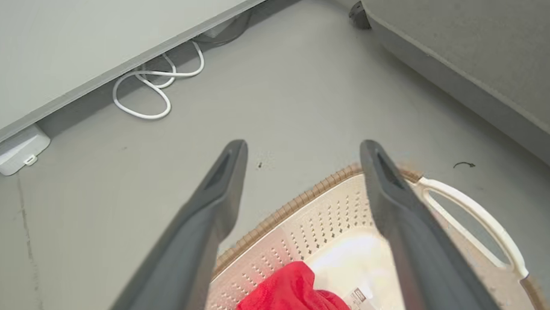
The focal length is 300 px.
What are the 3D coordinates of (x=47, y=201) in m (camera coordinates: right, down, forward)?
(-0.373, 0.075, 0.530)

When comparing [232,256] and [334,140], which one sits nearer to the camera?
[232,256]

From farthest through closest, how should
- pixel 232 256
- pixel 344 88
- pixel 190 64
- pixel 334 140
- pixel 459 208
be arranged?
pixel 190 64 → pixel 344 88 → pixel 334 140 → pixel 459 208 → pixel 232 256

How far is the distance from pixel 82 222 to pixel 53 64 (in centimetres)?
25.6

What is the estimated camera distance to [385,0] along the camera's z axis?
1.380 feet

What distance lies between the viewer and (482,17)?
0.302 meters

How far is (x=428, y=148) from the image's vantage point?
45.7 centimetres

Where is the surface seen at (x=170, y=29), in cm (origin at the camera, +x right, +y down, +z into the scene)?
(-19.5, -23.7, 56.0)

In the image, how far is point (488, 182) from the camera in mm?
410

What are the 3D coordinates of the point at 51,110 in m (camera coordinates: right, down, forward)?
(-0.386, -0.078, 0.544)

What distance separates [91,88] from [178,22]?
0.642 ft

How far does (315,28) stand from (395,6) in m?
0.258

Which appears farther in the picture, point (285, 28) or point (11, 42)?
point (285, 28)

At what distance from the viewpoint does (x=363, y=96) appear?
530 millimetres

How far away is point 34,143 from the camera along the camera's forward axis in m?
0.571

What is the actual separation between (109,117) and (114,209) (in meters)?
0.198

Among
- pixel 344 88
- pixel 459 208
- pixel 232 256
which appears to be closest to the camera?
pixel 232 256

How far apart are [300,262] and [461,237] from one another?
6.80 inches

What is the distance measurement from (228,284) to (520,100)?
396mm

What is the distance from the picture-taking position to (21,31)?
17.20 inches

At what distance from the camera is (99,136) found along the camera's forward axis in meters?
0.582

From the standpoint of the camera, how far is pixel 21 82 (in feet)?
1.595

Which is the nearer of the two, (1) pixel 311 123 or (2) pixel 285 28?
(1) pixel 311 123
